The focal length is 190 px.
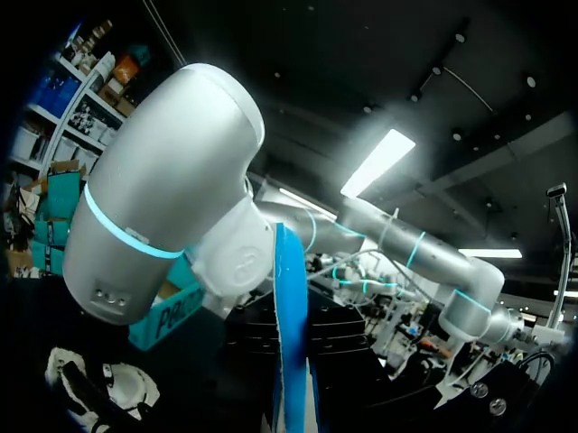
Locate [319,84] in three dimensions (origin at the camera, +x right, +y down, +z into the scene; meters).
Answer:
(0.316, -1.809, 2.012)

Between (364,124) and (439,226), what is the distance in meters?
2.809

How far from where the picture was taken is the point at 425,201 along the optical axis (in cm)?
293.8

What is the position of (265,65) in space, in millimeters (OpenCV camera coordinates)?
(-427, -2230, 2006)

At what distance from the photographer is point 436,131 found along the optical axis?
5.319 ft

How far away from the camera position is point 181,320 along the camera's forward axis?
0.493m

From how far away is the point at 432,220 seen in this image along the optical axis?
129.31 inches

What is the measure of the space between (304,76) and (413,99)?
1394 mm

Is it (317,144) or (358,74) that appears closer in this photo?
(358,74)

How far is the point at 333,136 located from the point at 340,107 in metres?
0.686

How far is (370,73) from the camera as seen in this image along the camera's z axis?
149.3cm

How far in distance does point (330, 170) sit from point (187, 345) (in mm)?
4084

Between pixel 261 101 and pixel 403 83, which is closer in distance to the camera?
pixel 403 83

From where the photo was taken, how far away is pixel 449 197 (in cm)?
239.4

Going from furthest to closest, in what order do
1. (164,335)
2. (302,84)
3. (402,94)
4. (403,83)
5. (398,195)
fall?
(398,195) > (302,84) > (402,94) > (403,83) > (164,335)

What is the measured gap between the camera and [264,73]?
2171mm

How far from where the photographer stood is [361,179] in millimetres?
2408
